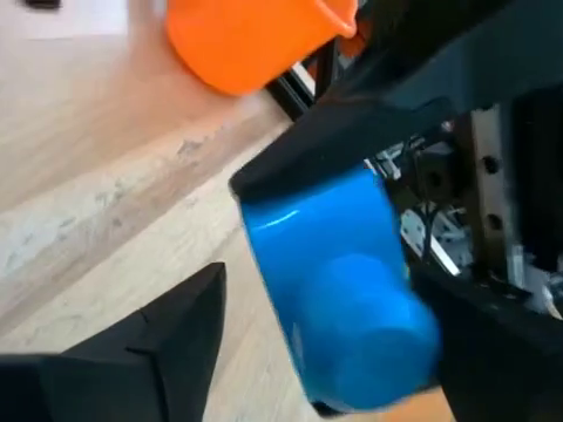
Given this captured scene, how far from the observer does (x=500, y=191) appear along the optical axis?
124 millimetres

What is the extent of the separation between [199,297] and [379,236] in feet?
0.142

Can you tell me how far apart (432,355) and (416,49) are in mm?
69

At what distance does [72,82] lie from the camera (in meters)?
0.247

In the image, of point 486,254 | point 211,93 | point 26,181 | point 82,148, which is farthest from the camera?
point 211,93

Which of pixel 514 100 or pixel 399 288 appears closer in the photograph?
pixel 399 288

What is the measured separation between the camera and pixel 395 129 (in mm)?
86

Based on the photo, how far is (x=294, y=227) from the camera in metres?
0.088

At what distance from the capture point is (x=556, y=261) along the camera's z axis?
0.413 feet

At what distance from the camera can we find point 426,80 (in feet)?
0.274

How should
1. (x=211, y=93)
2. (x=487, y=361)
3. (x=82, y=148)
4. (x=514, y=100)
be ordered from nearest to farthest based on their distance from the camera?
(x=487, y=361)
(x=514, y=100)
(x=82, y=148)
(x=211, y=93)

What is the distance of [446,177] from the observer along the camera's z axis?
0.146 meters

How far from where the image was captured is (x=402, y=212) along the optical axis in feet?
1.654

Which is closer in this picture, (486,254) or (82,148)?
(486,254)

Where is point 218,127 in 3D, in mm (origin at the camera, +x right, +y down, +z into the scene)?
(-57, -76, 348)

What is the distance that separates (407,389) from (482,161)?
82 mm

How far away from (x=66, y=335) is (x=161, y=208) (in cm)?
10.1

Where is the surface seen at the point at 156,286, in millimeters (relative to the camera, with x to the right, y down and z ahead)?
(-71, 43, 216)

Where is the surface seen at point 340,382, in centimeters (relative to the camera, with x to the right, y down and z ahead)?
(1.2, 3.5, 7.7)

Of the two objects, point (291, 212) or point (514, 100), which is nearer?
point (291, 212)

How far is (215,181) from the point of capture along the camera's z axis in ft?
1.003

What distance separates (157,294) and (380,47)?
17.4 centimetres

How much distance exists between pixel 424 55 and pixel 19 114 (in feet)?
0.707
